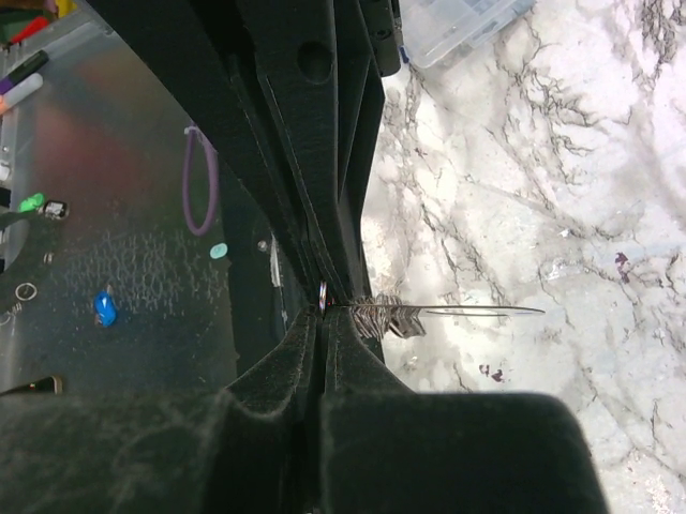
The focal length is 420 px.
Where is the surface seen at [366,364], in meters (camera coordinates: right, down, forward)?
(0.004, 0.022, 0.089)

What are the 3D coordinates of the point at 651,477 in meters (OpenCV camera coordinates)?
(0.216, 0.154, 0.295)

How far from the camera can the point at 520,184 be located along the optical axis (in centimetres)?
37.5

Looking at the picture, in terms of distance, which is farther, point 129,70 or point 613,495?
point 129,70

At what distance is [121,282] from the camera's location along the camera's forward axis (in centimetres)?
52.0

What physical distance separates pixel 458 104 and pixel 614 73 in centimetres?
13.6

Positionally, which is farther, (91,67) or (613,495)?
(91,67)

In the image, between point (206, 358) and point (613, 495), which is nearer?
point (613, 495)

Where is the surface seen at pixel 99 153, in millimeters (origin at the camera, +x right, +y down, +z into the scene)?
(-353, -152, 595)

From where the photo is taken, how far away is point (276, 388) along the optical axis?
0.251 ft

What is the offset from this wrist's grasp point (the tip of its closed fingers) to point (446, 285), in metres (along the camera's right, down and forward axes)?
(0.096, 0.003, 0.229)

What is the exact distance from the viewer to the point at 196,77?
96mm

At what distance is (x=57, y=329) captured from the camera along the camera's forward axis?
542 millimetres

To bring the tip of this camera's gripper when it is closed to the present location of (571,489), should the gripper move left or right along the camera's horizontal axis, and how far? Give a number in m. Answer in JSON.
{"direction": "right", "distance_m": 0.021}

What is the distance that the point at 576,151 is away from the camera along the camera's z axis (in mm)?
364

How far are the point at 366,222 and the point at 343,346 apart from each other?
32.6 centimetres

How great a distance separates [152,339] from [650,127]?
0.54m

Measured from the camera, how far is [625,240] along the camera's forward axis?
0.34m

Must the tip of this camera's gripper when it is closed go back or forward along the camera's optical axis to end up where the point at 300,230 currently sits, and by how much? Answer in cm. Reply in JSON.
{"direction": "back", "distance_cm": 2.0}

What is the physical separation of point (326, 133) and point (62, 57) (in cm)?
80.5

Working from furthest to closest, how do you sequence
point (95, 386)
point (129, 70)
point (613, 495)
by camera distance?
1. point (129, 70)
2. point (95, 386)
3. point (613, 495)

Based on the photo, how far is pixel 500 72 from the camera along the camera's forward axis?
0.41 meters

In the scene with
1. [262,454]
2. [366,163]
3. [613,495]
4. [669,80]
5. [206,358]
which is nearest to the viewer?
[262,454]

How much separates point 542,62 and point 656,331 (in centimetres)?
25.8

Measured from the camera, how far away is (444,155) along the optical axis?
0.41m

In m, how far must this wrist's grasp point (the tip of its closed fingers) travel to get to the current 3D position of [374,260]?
0.26

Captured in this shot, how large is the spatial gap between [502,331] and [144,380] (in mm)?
387
